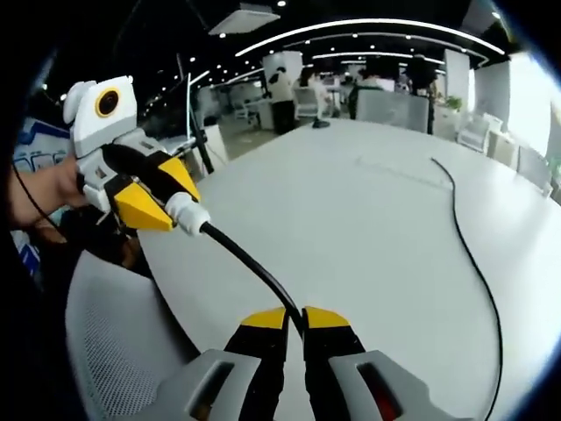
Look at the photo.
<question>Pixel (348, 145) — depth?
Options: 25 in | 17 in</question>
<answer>25 in</answer>
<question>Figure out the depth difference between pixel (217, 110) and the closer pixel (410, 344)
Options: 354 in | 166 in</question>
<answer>166 in</answer>
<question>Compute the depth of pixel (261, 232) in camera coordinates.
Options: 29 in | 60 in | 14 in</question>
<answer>14 in</answer>
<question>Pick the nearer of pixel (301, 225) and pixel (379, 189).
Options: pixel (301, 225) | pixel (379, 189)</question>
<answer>pixel (301, 225)</answer>
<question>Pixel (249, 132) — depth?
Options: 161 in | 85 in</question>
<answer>161 in</answer>
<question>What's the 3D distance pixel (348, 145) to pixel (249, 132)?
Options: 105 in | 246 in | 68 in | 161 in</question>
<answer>161 in</answer>
